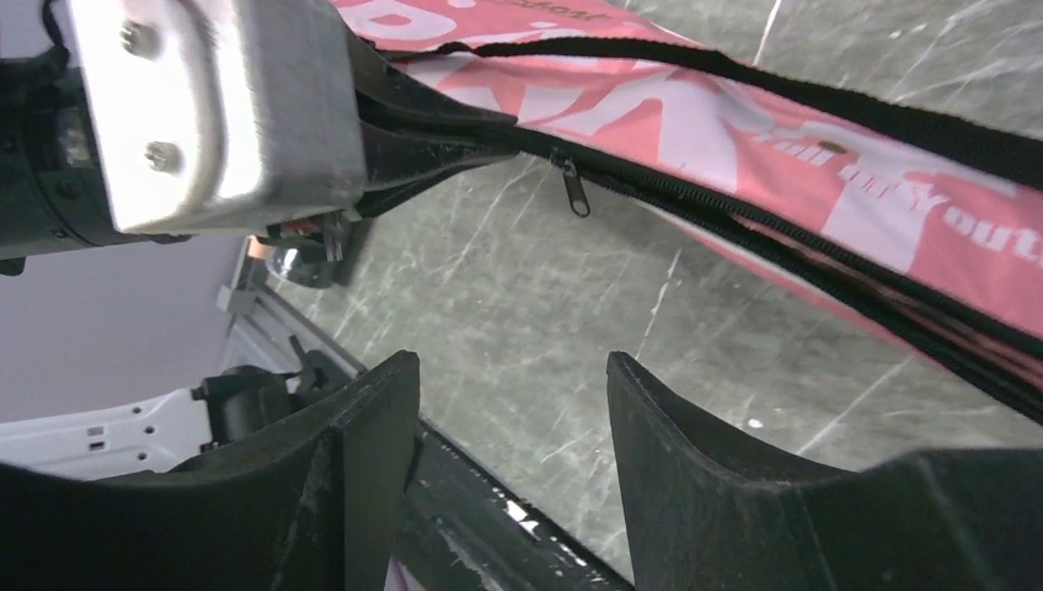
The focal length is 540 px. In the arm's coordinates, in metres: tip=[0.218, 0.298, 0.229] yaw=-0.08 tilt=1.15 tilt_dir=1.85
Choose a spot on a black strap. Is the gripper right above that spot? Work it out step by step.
Black strap: at (1005, 154)
Where the gripper would land: (750, 368)
Offset right in the picture ~ 0.124 m
Offset up in the picture ~ 0.092 m
Picture right, in the arm's axes = (cos(yaw), sin(yaw)) = (cos(-0.08), sin(-0.08)) = (0.997, -0.080)
Picture up, in the arm's axes = (-sin(yaw), cos(yaw)) = (0.080, 0.997)
Move = offset right * picture right + offset up * picture up = 0.124 * (0.997, -0.080) + 0.092 * (0.080, 0.997) = (0.131, 0.082) m
New position = tip + move = (0.218, 0.298) + (0.131, 0.082) = (0.349, 0.380) m
Distance to move = sqrt(0.131**2 + 0.082**2) = 0.155 m
Lined up (within 0.02 m)? 0.155 >= 0.02, so no
